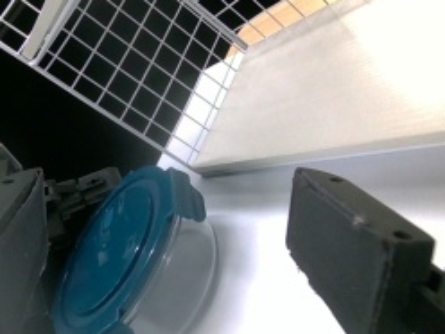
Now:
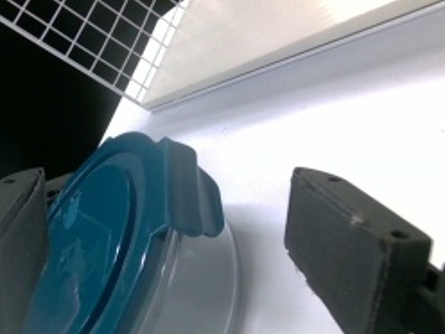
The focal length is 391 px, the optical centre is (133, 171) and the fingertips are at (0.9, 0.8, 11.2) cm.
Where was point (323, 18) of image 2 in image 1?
[413, 120]
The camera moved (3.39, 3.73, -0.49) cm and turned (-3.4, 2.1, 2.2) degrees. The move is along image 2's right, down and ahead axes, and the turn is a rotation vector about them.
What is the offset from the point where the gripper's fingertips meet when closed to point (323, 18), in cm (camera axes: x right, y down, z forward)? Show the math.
In image 1: (413, 120)
Lens distortion: small
Without the rotation = (413, 120) rotated by (3.4, -2.1, -2.2) degrees = (392, 87)
Disparity in x = 392 - 323 = 69 px
Pixels from centre = 392 - 133 = 259 px
Depth = (focal length × move right - pixels from centre × move ahead) / disparity = (391 × 3.39 - 259 × (-0.49)) / 69 = (1325.49 - (-126.91)) / 69 = 1452.4 / 69 = 21.0 cm
Right of the camera ≈ 10.4 cm
Down from the camera ≈ -8.3 cm
Offset = (right, down, depth) - fingertips = (10.4, -8.3, 21.0) - (0.9, 0.8, 11.2) = (9.5, -9.1, 9.8) cm
Would the fingertips close on that exact spot? no
